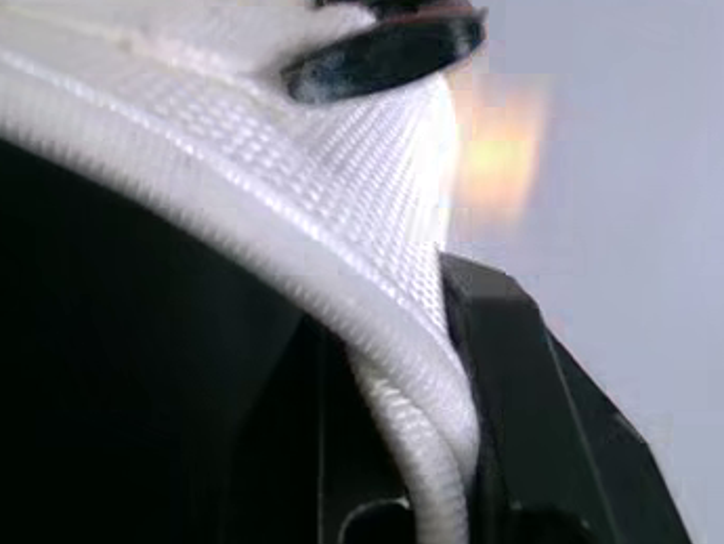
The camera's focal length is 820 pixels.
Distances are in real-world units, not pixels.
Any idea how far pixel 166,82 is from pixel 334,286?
Around 1 inch.

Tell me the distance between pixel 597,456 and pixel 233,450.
Around 1 inch.

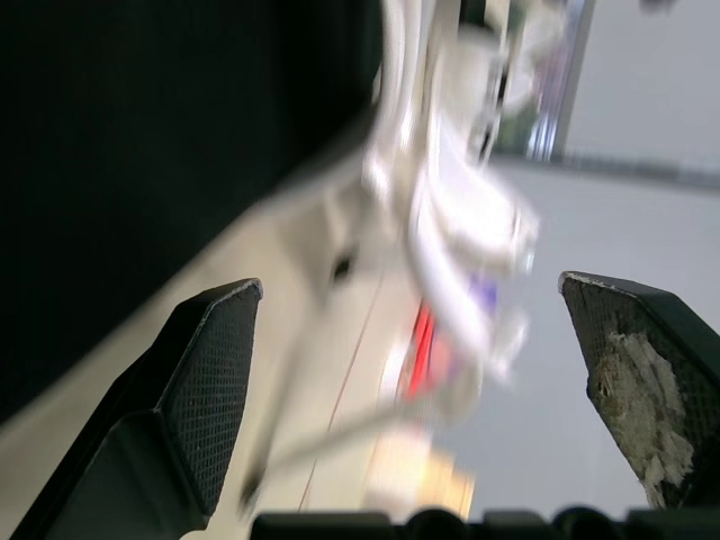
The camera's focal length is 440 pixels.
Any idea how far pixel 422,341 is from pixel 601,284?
Around 18 inches.

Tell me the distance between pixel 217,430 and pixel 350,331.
Around 10 inches.

